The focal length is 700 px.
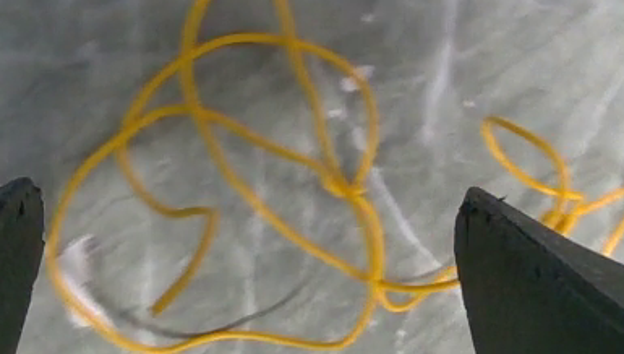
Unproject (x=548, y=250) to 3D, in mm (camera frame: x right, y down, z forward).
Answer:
(35, 11, 106)

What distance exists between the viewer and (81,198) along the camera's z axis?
0.157 m

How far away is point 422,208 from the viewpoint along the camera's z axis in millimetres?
206

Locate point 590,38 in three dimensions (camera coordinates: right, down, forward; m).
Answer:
(0.079, -0.040, 0.200)

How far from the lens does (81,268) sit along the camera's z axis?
6.56 inches

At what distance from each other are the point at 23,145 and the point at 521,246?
0.330ft

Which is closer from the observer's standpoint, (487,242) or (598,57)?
(487,242)

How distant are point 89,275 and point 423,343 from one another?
11.8 centimetres

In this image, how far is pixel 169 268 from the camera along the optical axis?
17.8cm

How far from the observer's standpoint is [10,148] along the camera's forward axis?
14.4cm

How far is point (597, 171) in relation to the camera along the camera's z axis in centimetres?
23.2

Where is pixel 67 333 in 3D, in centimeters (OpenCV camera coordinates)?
(-6.1, 3.9, 17.5)

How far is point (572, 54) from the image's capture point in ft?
0.658

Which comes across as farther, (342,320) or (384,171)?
(342,320)

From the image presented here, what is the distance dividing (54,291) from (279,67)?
76mm

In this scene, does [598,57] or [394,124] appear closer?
[394,124]

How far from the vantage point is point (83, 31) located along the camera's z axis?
0.138m

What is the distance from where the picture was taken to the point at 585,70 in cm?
20.6

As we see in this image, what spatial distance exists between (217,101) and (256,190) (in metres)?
0.028

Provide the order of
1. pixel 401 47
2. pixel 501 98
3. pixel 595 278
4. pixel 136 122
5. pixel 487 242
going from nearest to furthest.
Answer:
pixel 595 278 < pixel 487 242 < pixel 136 122 < pixel 401 47 < pixel 501 98

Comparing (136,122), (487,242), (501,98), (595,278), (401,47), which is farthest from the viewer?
(501,98)

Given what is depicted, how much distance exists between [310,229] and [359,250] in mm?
19

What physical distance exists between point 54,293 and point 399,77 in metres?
0.100
